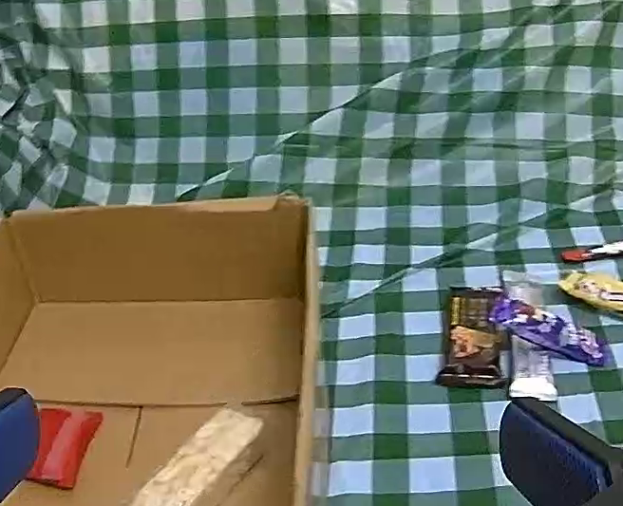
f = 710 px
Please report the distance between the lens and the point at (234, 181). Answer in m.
0.768 metres
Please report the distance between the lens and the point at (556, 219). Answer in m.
0.725 metres
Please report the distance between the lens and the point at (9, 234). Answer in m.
0.599 metres
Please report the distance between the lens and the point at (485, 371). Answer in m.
0.558 metres
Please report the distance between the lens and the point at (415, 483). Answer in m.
0.485 metres
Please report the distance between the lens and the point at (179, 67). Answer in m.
0.818 metres
